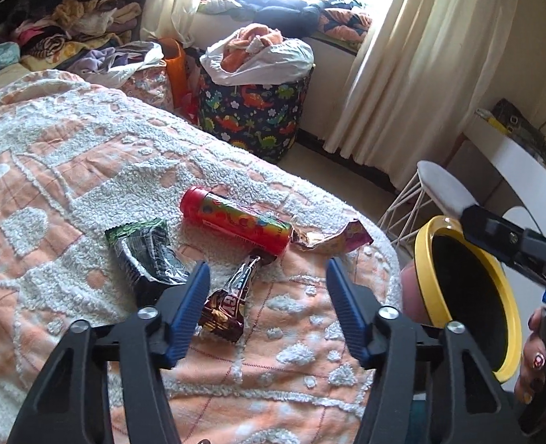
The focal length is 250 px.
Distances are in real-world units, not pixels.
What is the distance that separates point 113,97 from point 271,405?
17.38 inches

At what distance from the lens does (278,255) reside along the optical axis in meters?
0.198

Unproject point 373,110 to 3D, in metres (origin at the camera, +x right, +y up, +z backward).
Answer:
(0.513, 0.551, -1.069)

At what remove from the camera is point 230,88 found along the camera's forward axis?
2.982 ft

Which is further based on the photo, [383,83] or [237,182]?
[383,83]

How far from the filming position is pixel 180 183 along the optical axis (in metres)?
0.226

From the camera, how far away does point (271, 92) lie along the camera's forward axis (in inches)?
35.36

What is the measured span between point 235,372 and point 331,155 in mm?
1393

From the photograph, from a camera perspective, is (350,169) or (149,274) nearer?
(149,274)

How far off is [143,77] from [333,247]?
1201mm

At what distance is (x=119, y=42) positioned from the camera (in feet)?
3.209

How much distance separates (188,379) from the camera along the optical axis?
11.8 cm

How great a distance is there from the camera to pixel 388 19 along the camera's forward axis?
72.2 centimetres

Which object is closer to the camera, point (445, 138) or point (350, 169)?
point (445, 138)

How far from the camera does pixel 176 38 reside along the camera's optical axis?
112.0 cm

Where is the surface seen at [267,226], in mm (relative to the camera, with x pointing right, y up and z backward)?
(-4, -4, -191)

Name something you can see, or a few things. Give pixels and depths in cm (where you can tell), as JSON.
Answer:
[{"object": "brown wrapper", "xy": [229, 304], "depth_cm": 15.2}, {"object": "white wire stool", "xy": [437, 189]}, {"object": "red snack tube", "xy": [235, 222], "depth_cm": 19.0}, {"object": "green-black wrapper", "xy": [146, 256], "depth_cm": 14.8}, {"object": "yellow-rimmed black bin", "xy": [425, 256], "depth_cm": 23.3}, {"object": "pink-gold wrapper", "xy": [329, 238], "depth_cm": 22.4}]

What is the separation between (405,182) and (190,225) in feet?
4.302
